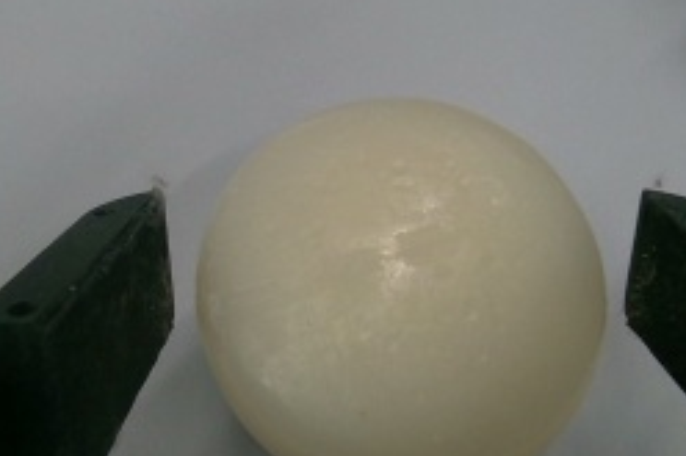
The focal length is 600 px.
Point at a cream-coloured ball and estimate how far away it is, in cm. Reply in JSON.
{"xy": [405, 297], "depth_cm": 8.8}
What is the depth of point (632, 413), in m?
0.117
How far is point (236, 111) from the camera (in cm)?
14.7
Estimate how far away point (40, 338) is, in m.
0.062
